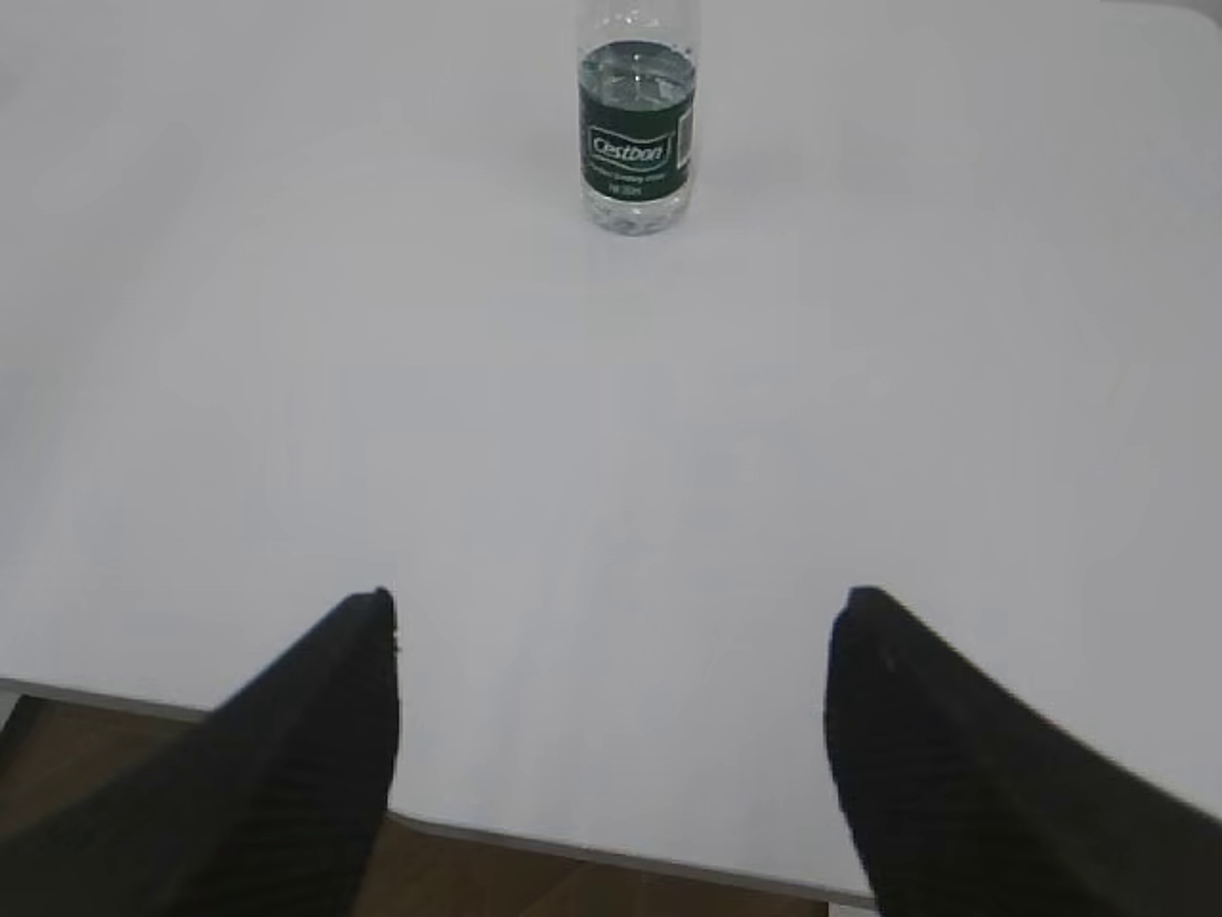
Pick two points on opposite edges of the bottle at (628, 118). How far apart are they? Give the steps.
True size ≈ 5.7 cm
Opposite edges: (579, 118), (694, 118)
Apparent size = 694 − 579 = 115 px
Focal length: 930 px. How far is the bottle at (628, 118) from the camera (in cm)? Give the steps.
Depth = focal length × true size ÷ apparent size = 930 × 5.7 ÷ 115 = 46.1 cm
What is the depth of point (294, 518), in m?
0.40
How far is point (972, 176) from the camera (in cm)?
53.7
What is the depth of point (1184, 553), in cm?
38.6
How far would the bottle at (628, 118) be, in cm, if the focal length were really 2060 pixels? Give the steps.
Depth = focal length × true size ÷ apparent size = 2060 × 5.7 ÷ 115 = 102.1 cm
